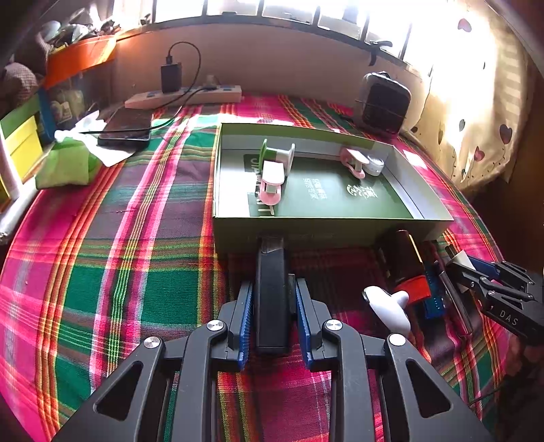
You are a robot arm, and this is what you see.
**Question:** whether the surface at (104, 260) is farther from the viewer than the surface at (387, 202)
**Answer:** No

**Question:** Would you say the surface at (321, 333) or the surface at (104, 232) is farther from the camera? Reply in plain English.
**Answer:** Between the surface at (321, 333) and the surface at (104, 232), the object deeper in the scene is the surface at (104, 232).

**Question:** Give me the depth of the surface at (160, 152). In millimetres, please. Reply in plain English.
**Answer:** From the look of it, the surface at (160, 152) is 219 mm from the camera.

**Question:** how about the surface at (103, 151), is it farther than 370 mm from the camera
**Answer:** No

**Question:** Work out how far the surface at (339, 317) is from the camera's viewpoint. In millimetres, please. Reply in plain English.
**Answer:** Looking through the camera, the surface at (339, 317) is about 126 mm away.

